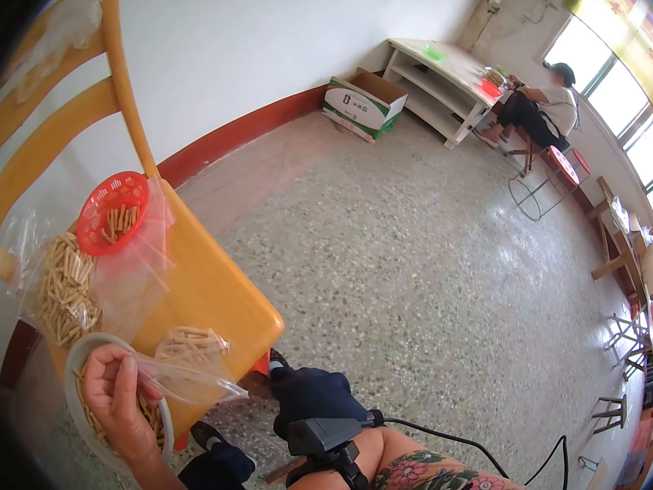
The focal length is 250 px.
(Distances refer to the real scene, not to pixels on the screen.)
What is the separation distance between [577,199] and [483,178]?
1926 mm

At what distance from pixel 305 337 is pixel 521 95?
2057 mm

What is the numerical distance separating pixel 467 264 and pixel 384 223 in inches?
16.21

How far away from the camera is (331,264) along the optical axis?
32.84 inches

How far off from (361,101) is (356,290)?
83.4 centimetres

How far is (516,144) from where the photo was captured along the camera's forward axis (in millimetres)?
1595

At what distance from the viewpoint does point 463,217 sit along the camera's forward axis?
3.499ft

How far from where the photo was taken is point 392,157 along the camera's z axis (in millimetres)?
1145

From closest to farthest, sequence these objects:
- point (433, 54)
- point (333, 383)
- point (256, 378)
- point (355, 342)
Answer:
point (333, 383), point (256, 378), point (355, 342), point (433, 54)

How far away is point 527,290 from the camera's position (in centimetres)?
97.1

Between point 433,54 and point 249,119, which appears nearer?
point 249,119

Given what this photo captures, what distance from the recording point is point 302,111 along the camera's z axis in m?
1.107

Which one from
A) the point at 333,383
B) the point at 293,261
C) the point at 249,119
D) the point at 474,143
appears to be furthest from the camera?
the point at 474,143

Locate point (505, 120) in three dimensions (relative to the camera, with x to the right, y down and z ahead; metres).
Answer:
(1.312, -0.939, 1.347)

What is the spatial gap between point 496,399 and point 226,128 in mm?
1549

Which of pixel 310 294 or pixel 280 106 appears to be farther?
pixel 280 106

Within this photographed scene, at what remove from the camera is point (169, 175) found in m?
0.796

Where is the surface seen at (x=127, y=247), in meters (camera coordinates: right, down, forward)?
(-0.327, 0.005, 0.315)

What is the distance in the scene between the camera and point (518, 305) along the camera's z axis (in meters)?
0.911

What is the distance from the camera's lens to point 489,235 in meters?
1.057

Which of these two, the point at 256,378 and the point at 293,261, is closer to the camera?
the point at 256,378

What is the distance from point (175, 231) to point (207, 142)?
657 millimetres

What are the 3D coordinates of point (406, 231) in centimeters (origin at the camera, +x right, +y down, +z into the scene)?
(31.2, -5.3, 94.9)
